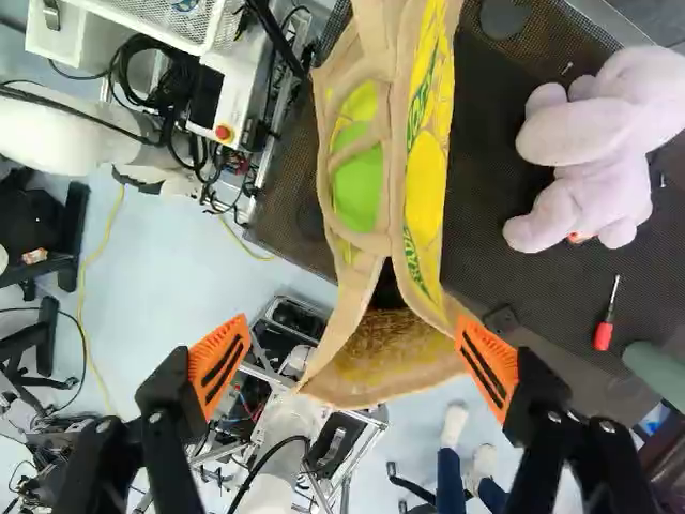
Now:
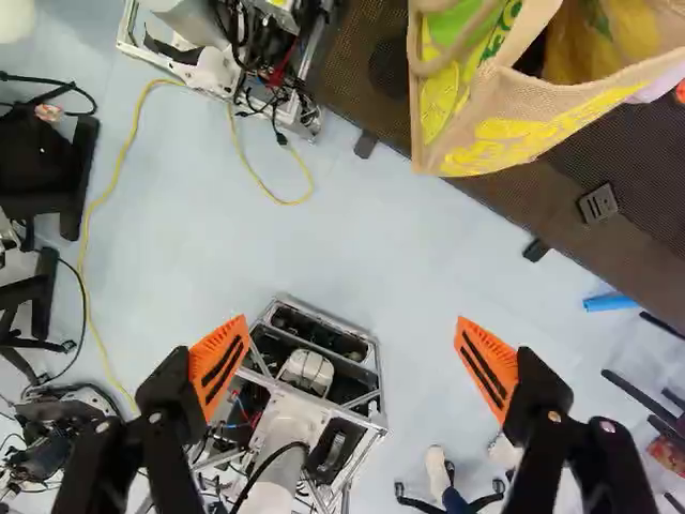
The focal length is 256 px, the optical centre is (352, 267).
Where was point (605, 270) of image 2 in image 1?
hidden
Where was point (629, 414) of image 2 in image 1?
hidden
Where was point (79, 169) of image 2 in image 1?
[73, 231]
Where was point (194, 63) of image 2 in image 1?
[158, 193]
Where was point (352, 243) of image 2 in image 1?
[326, 292]
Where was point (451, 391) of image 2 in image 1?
[423, 421]
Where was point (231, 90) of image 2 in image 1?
[197, 196]
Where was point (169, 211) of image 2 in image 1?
[157, 266]
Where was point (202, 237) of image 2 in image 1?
[188, 288]
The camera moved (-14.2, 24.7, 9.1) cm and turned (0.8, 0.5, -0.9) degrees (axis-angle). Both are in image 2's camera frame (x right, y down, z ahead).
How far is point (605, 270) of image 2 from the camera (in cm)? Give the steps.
Same point in image 1: hidden, so can't triangulate
Depth ~ 50.8 cm
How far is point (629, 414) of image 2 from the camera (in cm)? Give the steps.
Same point in image 1: hidden, so can't triangulate
Depth ~ 133.4 cm
